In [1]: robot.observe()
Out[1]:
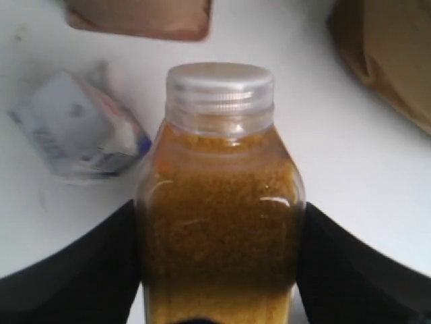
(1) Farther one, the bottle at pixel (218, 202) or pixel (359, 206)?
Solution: pixel (359, 206)
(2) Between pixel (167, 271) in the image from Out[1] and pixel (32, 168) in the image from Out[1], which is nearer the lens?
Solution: pixel (167, 271) in the image from Out[1]
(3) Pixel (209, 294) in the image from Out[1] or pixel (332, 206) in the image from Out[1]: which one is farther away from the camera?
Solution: pixel (332, 206) in the image from Out[1]
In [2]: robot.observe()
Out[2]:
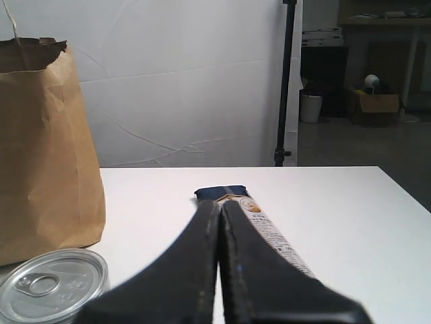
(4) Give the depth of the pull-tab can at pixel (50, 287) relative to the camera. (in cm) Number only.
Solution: 24.8
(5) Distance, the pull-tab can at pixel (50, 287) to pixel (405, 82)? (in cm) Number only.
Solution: 382.6
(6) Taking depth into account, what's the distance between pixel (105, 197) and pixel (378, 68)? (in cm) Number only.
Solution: 349.4
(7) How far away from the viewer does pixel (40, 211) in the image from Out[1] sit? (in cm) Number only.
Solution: 27.8
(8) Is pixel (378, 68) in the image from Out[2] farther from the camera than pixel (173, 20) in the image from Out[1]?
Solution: Yes.
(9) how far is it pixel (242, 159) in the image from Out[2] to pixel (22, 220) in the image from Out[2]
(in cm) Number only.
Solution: 67.3
